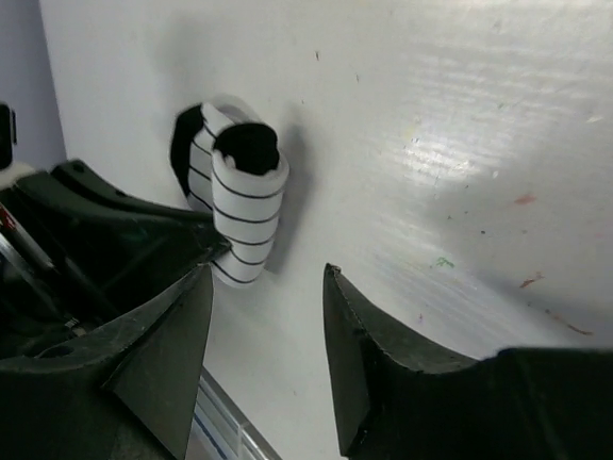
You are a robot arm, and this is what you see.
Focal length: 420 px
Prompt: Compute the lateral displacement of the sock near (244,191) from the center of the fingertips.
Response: Left by 1.2 cm

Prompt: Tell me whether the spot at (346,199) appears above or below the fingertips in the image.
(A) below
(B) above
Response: B

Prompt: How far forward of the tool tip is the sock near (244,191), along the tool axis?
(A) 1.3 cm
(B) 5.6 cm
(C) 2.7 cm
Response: B

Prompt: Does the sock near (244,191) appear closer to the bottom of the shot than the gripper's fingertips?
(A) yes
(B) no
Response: B

